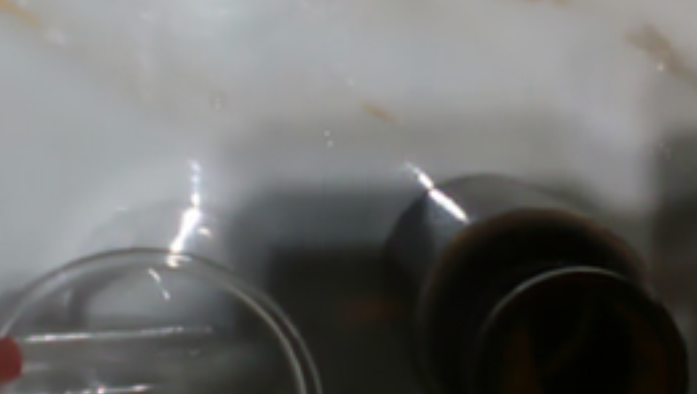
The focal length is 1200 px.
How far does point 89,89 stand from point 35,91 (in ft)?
0.04

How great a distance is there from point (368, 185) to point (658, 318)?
11.3cm

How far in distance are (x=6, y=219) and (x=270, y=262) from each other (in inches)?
2.79

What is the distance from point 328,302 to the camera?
0.33 meters

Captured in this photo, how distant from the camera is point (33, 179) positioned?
1.045 feet

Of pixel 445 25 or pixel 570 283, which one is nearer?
pixel 570 283

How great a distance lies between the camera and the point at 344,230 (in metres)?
0.33

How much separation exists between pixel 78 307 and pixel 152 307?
0.065 ft

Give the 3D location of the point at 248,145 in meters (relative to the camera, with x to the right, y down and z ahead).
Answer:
(-0.027, -0.014, 0.322)

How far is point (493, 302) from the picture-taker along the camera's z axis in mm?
236

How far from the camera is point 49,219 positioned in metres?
0.32

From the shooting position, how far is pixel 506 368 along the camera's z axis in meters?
0.23

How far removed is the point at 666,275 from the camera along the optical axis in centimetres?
33.8

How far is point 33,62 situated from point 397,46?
9.6cm

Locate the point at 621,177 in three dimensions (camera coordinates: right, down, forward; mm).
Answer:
(75, -5, 333)

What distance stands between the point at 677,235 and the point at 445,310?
0.11m

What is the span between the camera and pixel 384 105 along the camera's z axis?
12.76 inches

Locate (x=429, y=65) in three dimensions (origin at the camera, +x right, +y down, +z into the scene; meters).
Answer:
(0.022, -0.035, 0.324)

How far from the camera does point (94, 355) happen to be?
1.049ft

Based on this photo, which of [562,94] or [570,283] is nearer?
[570,283]
